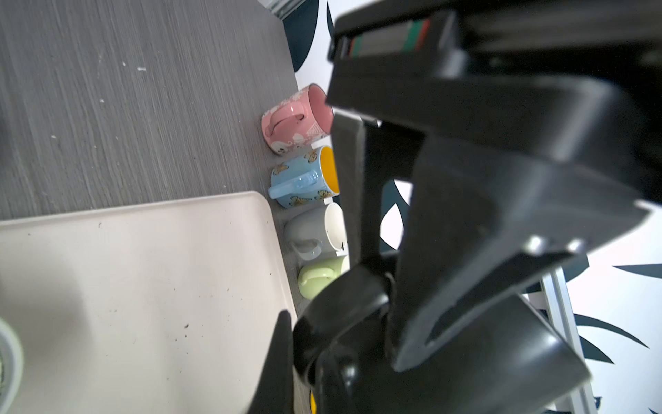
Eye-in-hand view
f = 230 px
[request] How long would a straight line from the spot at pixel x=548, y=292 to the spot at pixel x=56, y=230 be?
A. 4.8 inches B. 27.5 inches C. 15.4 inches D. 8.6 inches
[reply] B. 27.5 inches
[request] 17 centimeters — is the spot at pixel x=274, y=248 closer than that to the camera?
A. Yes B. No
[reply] B. No
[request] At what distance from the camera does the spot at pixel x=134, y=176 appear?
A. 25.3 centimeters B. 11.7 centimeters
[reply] A. 25.3 centimeters
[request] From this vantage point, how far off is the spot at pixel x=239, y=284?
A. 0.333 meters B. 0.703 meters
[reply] A. 0.333 meters
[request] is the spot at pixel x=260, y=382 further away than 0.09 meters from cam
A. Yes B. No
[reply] B. No
